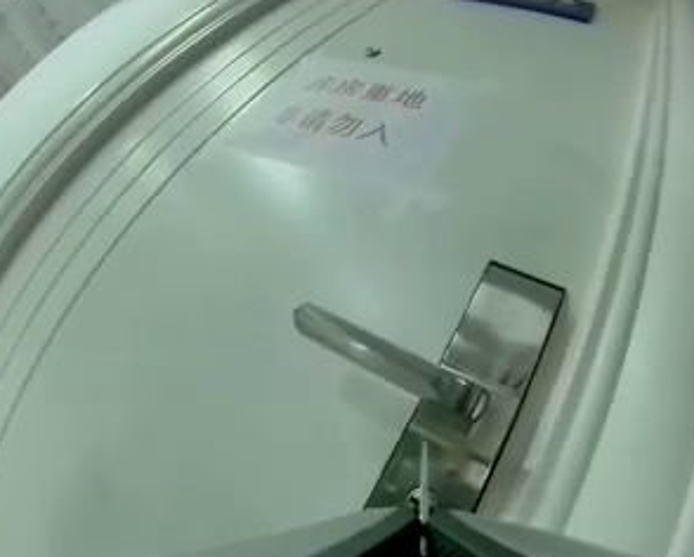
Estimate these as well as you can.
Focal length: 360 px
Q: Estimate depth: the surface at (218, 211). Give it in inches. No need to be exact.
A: 16
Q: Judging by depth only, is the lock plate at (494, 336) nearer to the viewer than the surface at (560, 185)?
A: yes
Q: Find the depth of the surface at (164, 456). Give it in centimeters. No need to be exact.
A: 28
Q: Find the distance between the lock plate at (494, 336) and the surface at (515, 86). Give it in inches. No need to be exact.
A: 14
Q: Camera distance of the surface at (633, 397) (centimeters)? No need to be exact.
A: 17
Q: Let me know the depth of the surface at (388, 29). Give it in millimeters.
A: 576
